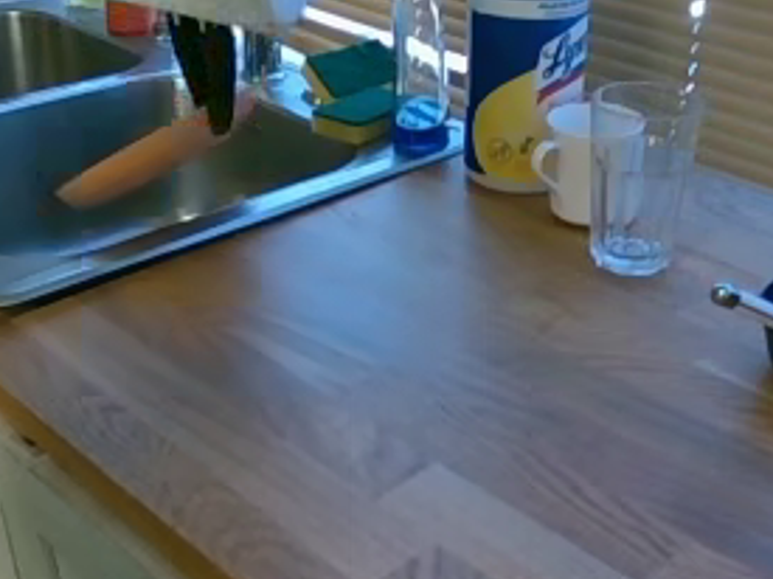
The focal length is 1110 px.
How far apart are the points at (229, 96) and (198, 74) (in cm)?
2.9
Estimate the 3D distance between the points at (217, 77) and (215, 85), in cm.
0.7
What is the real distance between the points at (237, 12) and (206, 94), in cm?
9.7
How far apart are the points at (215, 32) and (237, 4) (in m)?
0.05
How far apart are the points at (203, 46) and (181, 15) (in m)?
0.03
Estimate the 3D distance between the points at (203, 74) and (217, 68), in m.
0.01
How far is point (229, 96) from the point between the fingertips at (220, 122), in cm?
2.6
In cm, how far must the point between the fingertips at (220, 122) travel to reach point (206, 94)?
3.1
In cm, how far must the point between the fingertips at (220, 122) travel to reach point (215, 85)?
4.2
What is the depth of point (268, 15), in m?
0.78
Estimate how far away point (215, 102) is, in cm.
87.7
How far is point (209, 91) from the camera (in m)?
0.87
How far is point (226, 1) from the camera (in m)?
0.80
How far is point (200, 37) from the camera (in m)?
0.85
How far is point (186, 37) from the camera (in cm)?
85.7
